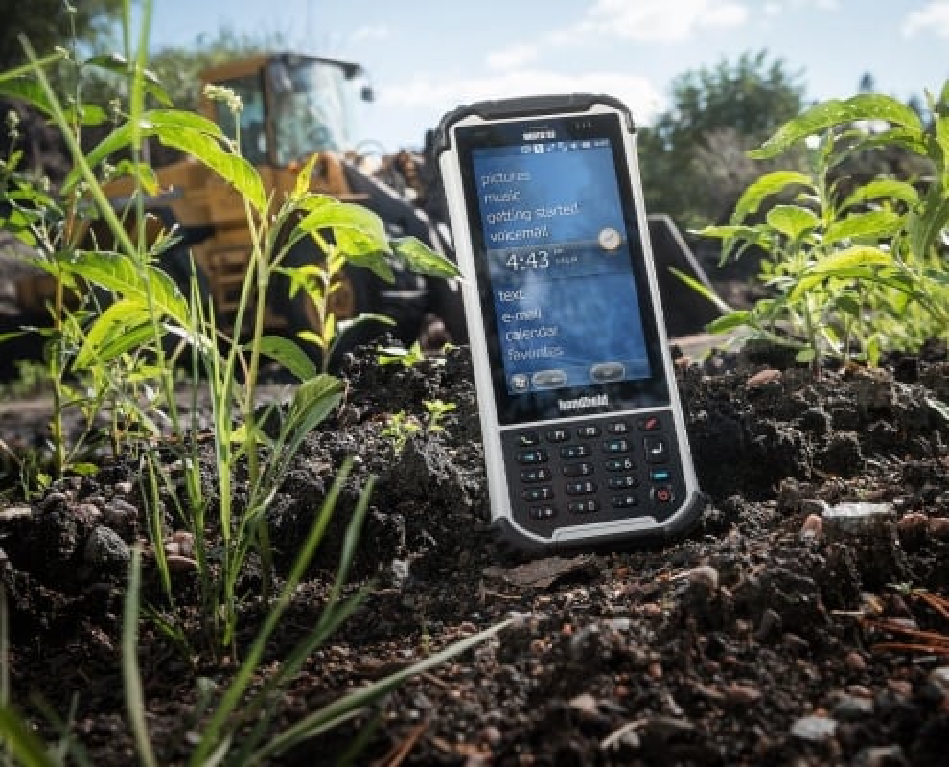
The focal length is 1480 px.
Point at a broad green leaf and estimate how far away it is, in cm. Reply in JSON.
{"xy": [190, 144], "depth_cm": 50.1}
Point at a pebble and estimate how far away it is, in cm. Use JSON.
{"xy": [857, 518], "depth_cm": 49.0}
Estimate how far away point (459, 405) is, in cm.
68.5
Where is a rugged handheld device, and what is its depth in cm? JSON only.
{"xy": [564, 325], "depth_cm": 60.5}
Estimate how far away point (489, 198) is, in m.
0.605
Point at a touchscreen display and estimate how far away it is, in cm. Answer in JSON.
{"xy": [558, 265], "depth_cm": 60.4}
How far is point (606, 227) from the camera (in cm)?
60.9
